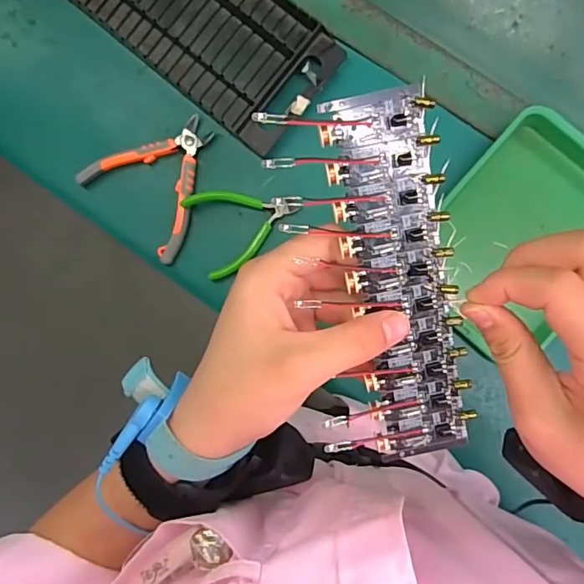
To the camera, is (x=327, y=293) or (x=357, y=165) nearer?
(x=357, y=165)

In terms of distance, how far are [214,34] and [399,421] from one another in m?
0.47

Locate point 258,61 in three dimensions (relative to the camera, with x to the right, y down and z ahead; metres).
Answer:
(-0.035, -0.243, 0.529)

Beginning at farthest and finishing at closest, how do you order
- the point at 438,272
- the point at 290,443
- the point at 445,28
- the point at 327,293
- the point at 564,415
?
the point at 445,28, the point at 290,443, the point at 327,293, the point at 438,272, the point at 564,415

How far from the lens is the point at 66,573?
25.8 cm

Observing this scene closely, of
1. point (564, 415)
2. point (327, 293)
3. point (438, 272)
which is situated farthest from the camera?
point (327, 293)

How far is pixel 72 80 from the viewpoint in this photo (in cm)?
56.1

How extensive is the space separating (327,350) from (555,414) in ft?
0.30

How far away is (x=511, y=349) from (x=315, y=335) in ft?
0.27

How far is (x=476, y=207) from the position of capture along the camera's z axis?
517 millimetres

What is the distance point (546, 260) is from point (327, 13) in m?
0.43

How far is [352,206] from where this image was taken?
0.691 ft

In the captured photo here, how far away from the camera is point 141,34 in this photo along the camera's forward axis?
534mm

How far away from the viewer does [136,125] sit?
56.7 centimetres

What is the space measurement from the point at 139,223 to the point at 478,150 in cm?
36.2

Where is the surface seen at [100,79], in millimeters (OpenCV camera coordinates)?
(-211, -235, 554)

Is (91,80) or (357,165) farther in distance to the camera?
(91,80)

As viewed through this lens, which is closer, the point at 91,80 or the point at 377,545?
the point at 377,545

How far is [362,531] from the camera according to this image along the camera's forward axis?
8.02 inches

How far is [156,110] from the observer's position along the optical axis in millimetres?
552

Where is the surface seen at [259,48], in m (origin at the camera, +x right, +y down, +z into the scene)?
(-0.034, -0.257, 0.528)

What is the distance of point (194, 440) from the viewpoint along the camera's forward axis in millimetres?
222

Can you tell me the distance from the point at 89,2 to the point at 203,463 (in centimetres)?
53.0
